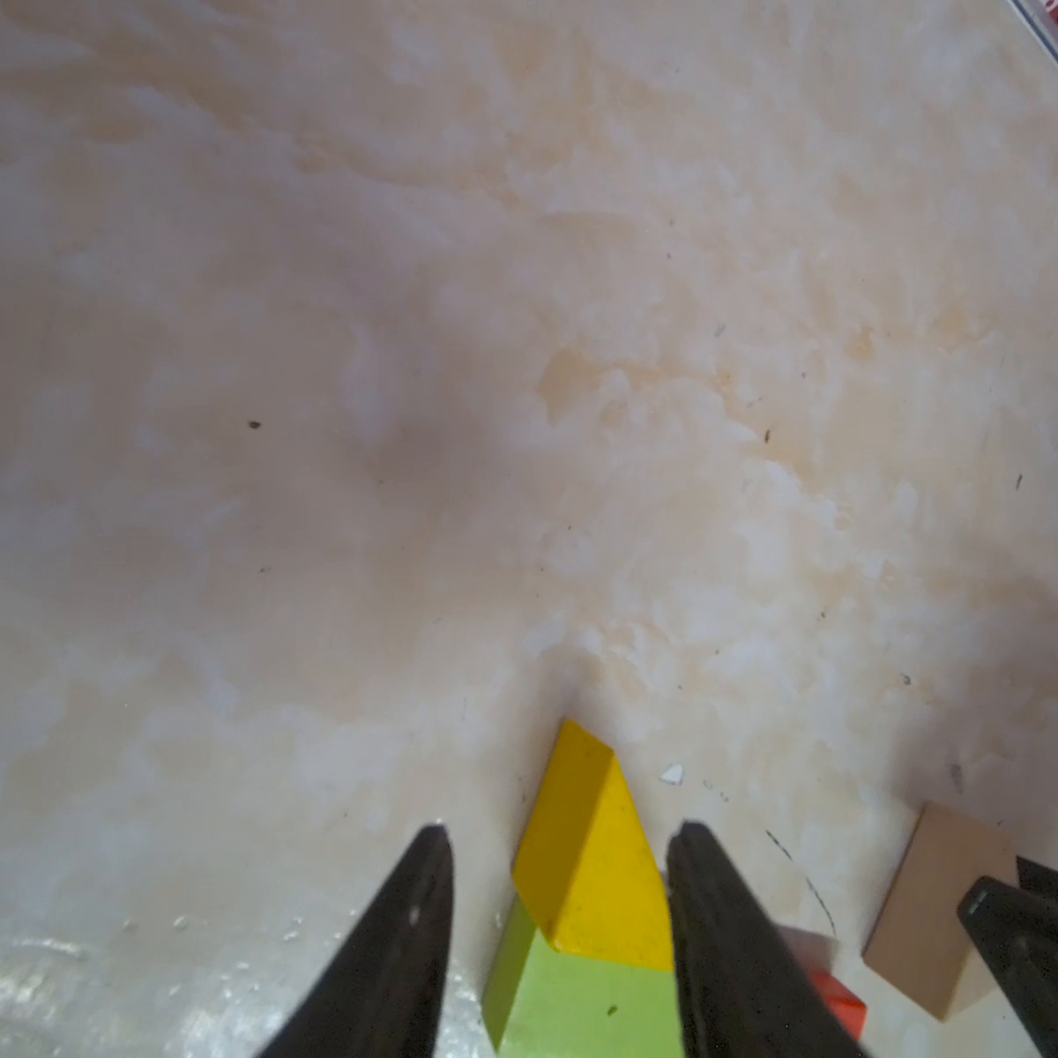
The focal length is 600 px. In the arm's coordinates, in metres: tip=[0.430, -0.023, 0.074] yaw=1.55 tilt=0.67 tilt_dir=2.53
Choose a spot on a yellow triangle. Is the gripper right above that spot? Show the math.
Yellow triangle: at (592, 860)
Where the gripper would land: (461, 754)
Gap right in the picture: about 0.022 m
Gap up in the picture: about -0.017 m
Picture right, in the arm's axes = (cos(yaw), sin(yaw)) = (cos(1.55), sin(1.55)) = (0.021, 1.000)
Picture up, in the arm's axes = (-sin(yaw), cos(yaw)) = (-1.000, 0.021)
Move = gap right * picture right + gap up * picture up = 0.022 * (0.021, 1.000) + (-0.017) * (-1.000, 0.021) = (0.017, 0.022) m
New position = tip + move = (0.430, -0.023) + (0.017, 0.022) = (0.447, -0.001) m
Length of the move = sqrt(0.017^2 + 0.022^2) = 0.028 m
Lined up (within 0.02 m)? 0.028 >= 0.02, so no
